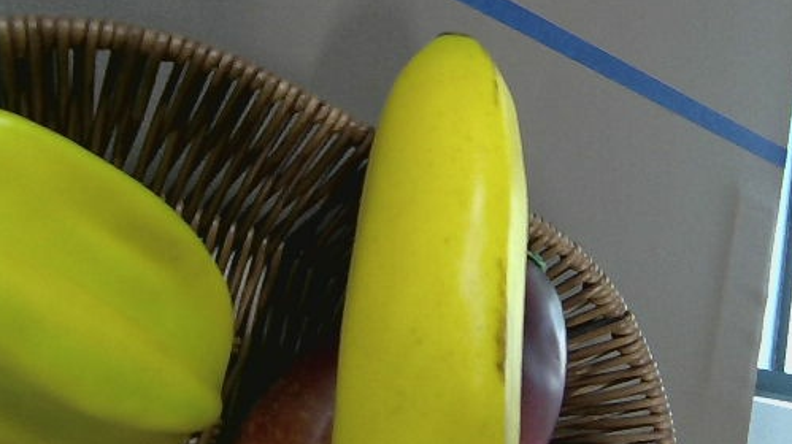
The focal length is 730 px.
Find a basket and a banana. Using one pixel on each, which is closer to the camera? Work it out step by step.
Basket: at (256, 162), depth ≈ 20.6 cm
Banana: at (426, 432), depth ≈ 13.8 cm
Compare the depths: 13.8 < 20.6
Closer to the camera: banana
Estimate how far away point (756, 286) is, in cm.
34.7
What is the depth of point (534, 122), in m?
0.287
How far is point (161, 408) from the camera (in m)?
0.154
